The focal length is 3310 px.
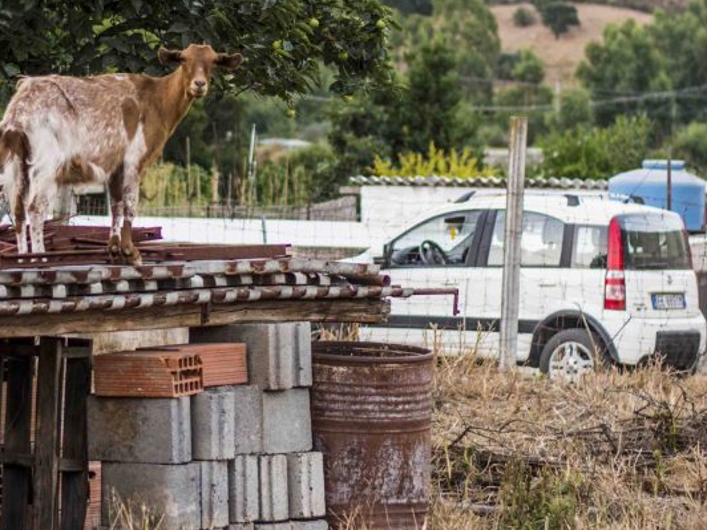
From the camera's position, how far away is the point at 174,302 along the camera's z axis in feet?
51.8

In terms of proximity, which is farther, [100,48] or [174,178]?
[174,178]

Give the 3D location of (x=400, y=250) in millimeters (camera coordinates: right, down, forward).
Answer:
(446, -138, 31263)

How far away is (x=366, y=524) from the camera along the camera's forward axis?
1717cm

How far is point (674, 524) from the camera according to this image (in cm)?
1837

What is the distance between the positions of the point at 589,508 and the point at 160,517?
13.7 ft

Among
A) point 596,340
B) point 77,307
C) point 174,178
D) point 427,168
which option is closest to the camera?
point 77,307

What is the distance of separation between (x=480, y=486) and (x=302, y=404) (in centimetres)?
377

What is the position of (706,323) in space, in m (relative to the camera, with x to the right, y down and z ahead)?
(3.28, 0.54, 30.81)

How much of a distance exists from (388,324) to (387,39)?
7.39 meters

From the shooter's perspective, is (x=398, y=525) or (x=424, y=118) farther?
(x=424, y=118)

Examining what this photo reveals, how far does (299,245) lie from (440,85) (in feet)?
93.9

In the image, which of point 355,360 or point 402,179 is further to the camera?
point 402,179

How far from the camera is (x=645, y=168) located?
178 ft

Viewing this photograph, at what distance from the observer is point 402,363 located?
17256 mm

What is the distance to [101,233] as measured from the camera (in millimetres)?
17698

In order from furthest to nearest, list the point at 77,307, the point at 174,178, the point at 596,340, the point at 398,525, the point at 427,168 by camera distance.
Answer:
the point at 427,168 → the point at 174,178 → the point at 596,340 → the point at 398,525 → the point at 77,307

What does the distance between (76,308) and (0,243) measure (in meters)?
1.40

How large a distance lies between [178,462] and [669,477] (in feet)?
19.4

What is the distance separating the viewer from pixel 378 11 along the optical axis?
73.7 ft

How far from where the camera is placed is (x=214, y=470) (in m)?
15.9

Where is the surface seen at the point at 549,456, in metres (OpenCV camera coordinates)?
(1.26, 1.23, 21.34)

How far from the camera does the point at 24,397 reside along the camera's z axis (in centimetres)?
1627
